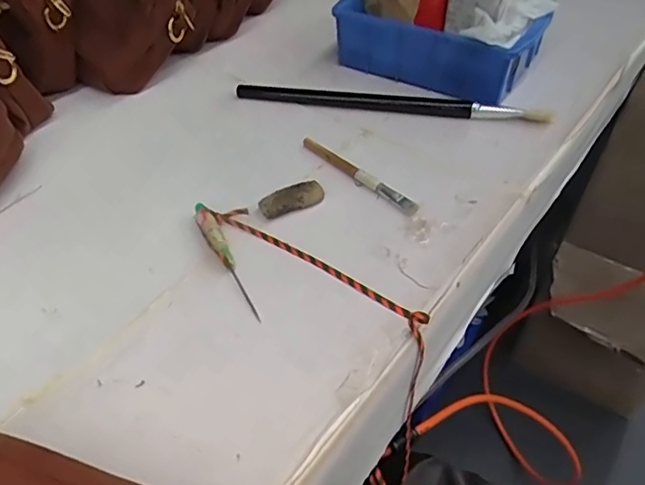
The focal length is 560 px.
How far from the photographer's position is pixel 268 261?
0.403 meters

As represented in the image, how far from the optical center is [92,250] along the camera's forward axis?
43.2 cm

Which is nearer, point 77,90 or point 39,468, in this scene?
point 39,468

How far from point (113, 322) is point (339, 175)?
0.213m

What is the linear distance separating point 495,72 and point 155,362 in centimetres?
39.3

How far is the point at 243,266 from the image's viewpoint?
399 mm

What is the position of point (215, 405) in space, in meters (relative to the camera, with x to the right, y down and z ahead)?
(-0.063, 0.097, 0.330)

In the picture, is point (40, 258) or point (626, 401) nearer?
point (40, 258)

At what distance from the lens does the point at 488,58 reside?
1.634 feet

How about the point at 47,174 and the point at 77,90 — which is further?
the point at 77,90

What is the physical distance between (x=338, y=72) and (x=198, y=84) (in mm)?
155

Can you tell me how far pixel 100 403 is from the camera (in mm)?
327

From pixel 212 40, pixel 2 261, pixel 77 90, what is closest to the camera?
pixel 2 261

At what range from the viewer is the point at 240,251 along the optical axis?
40.9cm

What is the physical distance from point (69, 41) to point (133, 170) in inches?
6.10

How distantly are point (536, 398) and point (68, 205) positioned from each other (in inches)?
42.18

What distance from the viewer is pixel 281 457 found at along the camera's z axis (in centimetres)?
30.4

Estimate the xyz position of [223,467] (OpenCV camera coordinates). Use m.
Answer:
(-0.054, 0.122, 0.301)

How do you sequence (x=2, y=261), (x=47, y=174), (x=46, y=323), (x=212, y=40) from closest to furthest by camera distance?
1. (x=46, y=323)
2. (x=2, y=261)
3. (x=47, y=174)
4. (x=212, y=40)

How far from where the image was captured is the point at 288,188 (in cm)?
44.3

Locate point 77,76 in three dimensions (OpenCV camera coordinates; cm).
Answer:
(-25.7, -17.4, 58.8)

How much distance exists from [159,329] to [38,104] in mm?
292

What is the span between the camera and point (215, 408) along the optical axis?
1.076 feet
